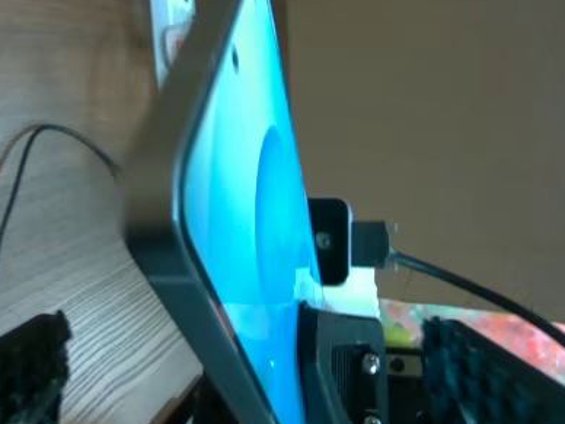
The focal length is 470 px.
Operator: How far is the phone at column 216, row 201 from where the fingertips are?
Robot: About 4.0 cm straight-line.
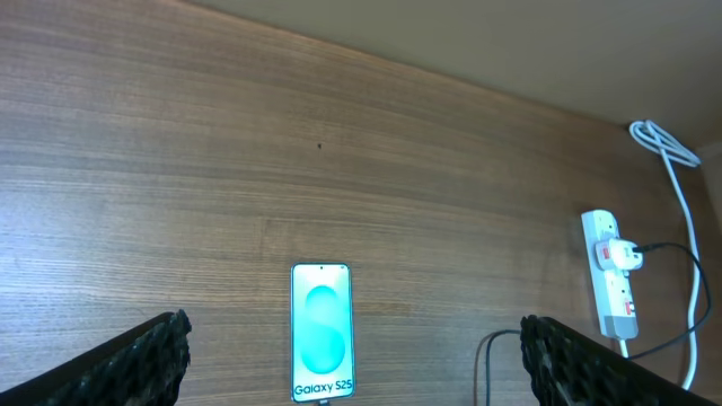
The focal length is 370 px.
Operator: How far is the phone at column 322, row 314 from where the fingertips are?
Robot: About 33.4 cm straight-line.
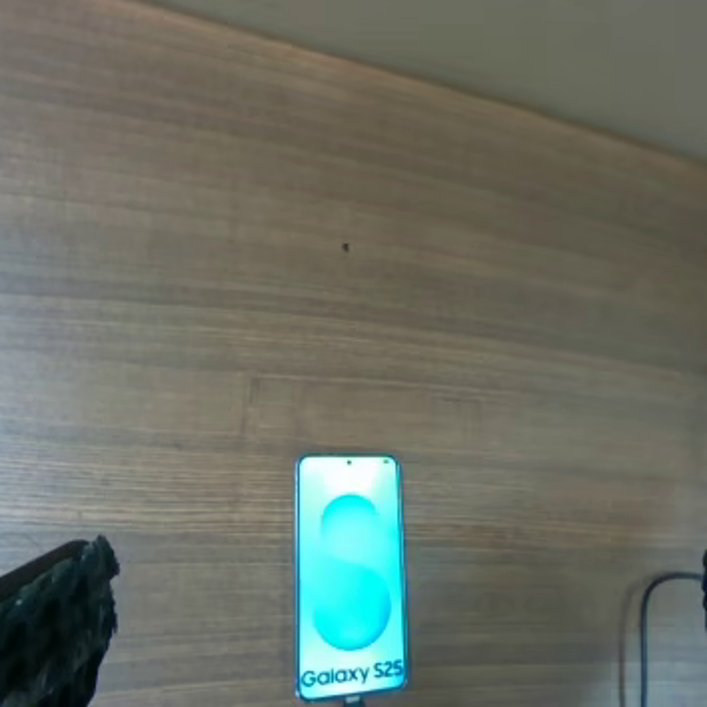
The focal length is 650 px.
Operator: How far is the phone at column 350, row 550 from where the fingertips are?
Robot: About 33.4 cm straight-line.
